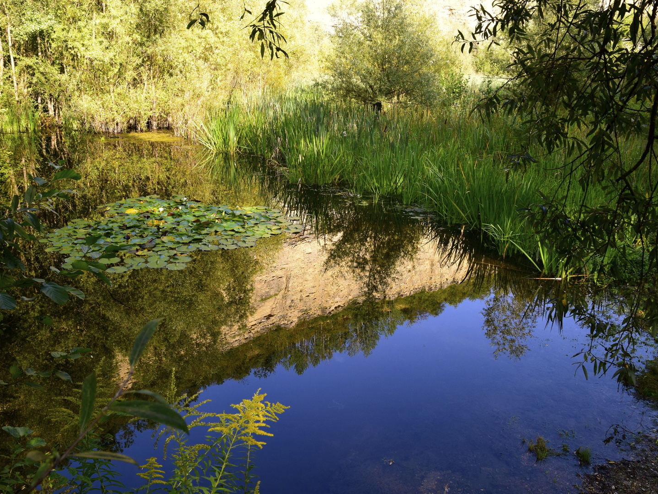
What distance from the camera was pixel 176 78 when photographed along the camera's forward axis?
12512 millimetres

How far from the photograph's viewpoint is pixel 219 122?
1022cm

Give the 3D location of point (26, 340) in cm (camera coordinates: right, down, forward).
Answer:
(-195, 60, 305)

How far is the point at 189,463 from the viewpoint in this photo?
1.46 m

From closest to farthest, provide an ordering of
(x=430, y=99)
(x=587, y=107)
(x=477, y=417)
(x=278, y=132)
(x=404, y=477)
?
(x=587, y=107) → (x=404, y=477) → (x=477, y=417) → (x=278, y=132) → (x=430, y=99)

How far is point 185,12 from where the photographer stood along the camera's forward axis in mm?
12561

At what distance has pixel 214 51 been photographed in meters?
12.6

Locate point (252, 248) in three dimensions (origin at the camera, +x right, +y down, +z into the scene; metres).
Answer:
(-0.78, 0.02, 4.81)

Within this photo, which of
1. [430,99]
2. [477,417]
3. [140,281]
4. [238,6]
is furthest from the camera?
[238,6]

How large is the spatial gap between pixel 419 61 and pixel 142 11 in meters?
7.40

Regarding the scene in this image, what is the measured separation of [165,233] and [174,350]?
220 centimetres

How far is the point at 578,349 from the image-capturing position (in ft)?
10.6

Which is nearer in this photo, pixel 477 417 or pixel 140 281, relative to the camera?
pixel 477 417

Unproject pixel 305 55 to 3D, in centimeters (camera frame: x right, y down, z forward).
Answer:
(-98, -782, 1943)

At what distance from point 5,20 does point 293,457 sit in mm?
13011

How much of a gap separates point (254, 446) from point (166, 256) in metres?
2.55

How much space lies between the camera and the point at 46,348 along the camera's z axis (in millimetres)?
2970

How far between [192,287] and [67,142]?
27.9 feet

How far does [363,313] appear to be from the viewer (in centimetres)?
370

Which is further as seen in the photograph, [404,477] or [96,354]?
[96,354]

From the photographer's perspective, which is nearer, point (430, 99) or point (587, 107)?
point (587, 107)

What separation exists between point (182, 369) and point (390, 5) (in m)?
10.2

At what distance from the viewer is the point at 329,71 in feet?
45.3
